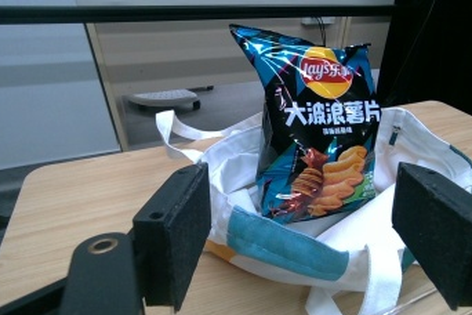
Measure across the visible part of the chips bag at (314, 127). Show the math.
True size ≈ 18.2 cm
Opposite edges: (300, 39), (329, 213)
Size in pixels = √((329 − 300)² + (213 − 39)²) = 176 px
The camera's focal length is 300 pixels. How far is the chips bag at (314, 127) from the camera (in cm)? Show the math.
Depth = focal length × true size / size in pixels = 300 × 18.2 / 176 = 31.0 cm
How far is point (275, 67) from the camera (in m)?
0.280
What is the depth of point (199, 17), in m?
0.947
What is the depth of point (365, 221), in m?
0.290
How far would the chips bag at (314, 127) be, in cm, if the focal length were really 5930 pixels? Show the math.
Depth = focal length × true size / size in pixels = 5930 × 18.2 / 176 = 613.2 cm
